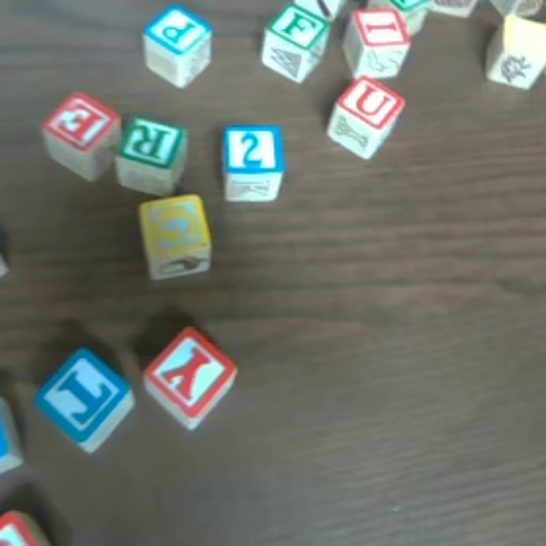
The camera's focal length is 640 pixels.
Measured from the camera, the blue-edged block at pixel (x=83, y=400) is 27 cm away.
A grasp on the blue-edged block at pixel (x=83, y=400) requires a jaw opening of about 3 cm.
